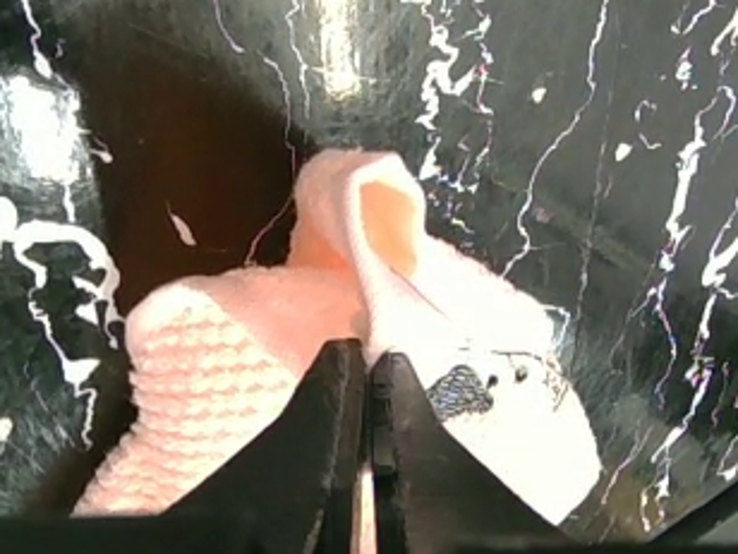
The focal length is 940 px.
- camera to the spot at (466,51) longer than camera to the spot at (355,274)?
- yes
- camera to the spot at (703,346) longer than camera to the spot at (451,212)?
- yes
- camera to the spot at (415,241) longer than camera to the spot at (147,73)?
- yes
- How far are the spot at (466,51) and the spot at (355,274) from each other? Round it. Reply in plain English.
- It's about 0.07 m.
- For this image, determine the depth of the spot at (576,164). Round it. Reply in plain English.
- The camera is 0.27 m from the spot at (576,164).
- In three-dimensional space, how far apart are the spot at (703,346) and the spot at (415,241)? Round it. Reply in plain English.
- The distance is about 0.21 m.
